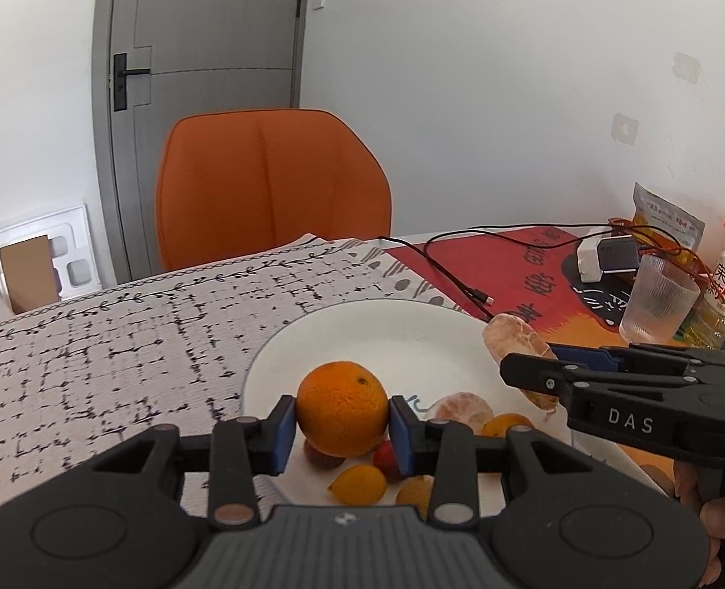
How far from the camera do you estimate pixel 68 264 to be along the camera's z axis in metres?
1.200

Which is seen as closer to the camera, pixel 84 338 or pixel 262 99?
pixel 84 338

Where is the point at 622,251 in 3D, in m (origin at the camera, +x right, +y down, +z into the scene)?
(0.385, -0.068, 0.457)

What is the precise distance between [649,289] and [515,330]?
26.9 cm

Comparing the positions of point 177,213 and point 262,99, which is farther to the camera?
point 262,99

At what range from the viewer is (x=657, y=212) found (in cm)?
47.8

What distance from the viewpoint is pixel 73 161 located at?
1.070 metres

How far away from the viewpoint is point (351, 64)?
1.178m

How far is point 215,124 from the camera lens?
1.951 feet

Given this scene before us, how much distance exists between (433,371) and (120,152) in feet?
4.853

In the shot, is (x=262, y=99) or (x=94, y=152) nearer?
(x=94, y=152)

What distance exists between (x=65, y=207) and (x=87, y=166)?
0.616ft

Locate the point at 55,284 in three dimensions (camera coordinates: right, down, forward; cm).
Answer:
(-125.4, -6.2, 116.0)

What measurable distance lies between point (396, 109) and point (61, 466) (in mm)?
1184

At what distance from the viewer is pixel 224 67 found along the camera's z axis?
126.2 centimetres

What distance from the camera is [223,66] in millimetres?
1256

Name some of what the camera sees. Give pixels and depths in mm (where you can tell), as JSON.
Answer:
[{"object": "grey door", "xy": [207, 38], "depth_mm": 1151}, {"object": "small red fruit", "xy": [385, 457]}, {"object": "black-and-white patterned cloth", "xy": [97, 352], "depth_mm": 255}, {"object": "white plate", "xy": [348, 327], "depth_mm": 285}, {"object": "ribbed glass", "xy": [658, 306]}, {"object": "whole orange", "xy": [342, 408], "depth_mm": 135}]

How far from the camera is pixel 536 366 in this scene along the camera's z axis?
18.0 centimetres
